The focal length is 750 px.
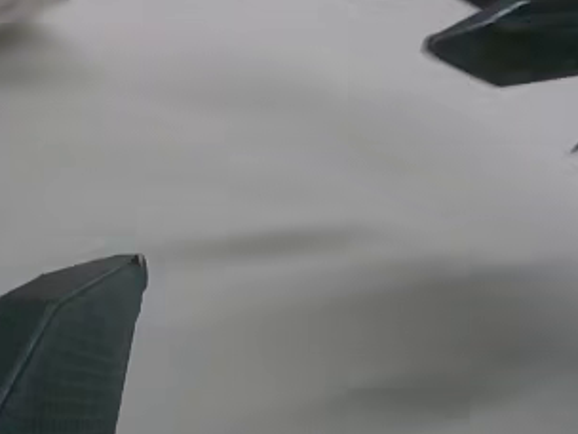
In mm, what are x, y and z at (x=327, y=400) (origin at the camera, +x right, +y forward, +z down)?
(12, 227, 56)

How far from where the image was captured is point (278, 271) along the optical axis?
266mm

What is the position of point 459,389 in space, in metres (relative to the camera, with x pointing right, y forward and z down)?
(0.058, 0.251, 0.059)

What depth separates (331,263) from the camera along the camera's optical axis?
0.279 metres

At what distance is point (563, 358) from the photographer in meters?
0.285

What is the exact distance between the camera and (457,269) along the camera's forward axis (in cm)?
30.2

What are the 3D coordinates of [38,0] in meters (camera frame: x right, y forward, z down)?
(-0.105, 0.329, -0.091)

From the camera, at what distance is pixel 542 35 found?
0.259 m

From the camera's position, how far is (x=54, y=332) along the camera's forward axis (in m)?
0.074

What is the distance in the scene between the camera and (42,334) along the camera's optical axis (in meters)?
0.072

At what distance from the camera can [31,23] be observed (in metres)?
0.332

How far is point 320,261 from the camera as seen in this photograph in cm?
27.8
